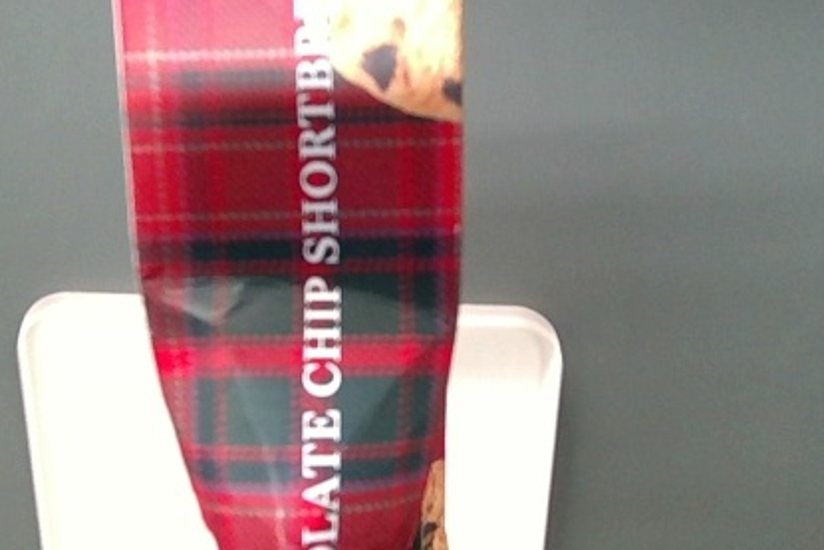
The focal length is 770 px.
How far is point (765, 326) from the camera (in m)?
0.52
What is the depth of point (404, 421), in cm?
8.7
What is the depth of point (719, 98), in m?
0.48
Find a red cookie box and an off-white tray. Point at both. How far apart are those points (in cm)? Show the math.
Red cookie box: pixel (296, 257), depth ~ 8.5 cm
Off-white tray: pixel (88, 457), depth ~ 55.6 cm
Difference across the image ~ 25.0 cm
Depth difference = 55.6 - 8.5 = 47.1 cm
Straight-line distance = sqrt(difference across the image**2 + depth difference**2) = sqrt(25.0**2 + 47.1**2) = 53.3 cm
